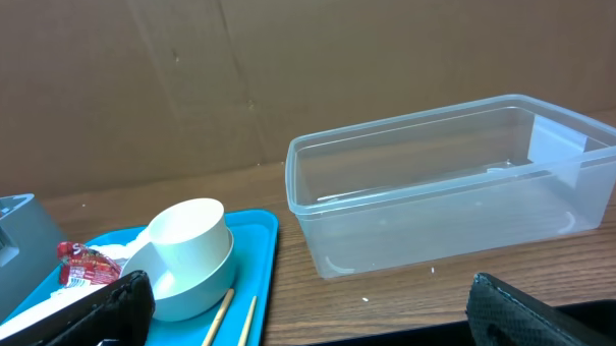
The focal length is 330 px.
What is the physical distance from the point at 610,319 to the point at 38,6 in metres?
0.815

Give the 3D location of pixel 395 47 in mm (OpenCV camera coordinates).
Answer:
(145, -208, 542)

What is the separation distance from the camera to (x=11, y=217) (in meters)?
0.418

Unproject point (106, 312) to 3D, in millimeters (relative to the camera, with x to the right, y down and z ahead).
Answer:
(-46, 32, 75)

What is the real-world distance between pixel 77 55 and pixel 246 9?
12.43 inches

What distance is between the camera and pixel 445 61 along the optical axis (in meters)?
0.549

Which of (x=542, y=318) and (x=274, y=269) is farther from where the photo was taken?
(x=274, y=269)

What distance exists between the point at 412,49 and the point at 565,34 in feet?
0.788

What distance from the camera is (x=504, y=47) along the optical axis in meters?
0.534

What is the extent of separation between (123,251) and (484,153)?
20.05 inches

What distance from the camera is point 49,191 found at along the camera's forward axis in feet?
2.362

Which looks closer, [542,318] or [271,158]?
[542,318]

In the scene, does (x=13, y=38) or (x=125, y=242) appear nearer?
(x=125, y=242)

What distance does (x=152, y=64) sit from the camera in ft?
1.883

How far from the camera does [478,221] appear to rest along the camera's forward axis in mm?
311

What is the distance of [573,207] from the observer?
12.17 inches

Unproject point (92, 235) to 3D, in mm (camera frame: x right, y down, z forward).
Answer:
(-353, 102, 537)

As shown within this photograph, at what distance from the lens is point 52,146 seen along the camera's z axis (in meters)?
0.664

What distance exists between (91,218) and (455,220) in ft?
1.990

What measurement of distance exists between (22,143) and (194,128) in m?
0.368

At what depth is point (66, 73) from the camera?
23.23 inches

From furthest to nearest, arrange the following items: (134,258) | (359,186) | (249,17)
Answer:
(249,17) → (359,186) → (134,258)

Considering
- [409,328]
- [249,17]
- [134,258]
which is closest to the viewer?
[409,328]
